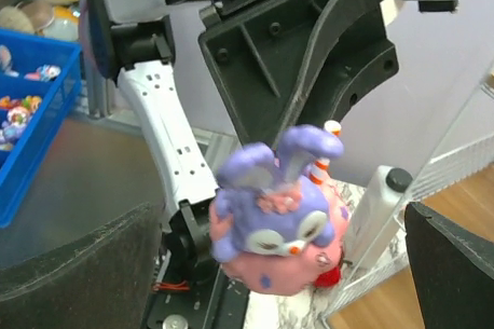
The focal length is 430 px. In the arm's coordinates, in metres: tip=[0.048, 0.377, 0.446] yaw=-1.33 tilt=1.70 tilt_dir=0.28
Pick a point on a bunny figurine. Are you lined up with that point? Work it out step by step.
Bunny figurine: pixel (277, 223)
Spot straight below the gripper: (281, 212)
Offset right in the picture ~ -0.003 m
Offset up in the picture ~ -0.011 m
Picture right, in the arm's axes = (cos(yaw), sin(yaw)) = (cos(-1.33), sin(-1.33)) = (0.238, -0.971)
Picture up, in the arm's axes = (-sin(yaw), cos(yaw)) = (0.971, 0.238)
Move = offset right * picture right + offset up * picture up = -0.003 * (0.238, -0.971) + (-0.011) * (0.971, 0.238) = (-0.011, 0.000) m
Target = tip + move = (0.048, 0.377) + (-0.011, 0.000) = (0.037, 0.377) m
Length of the move = sqrt((-0.011)**2 + 0.000**2) = 0.011 m
Lined up (within 0.02 m)? 0.011 < 0.02, so yes
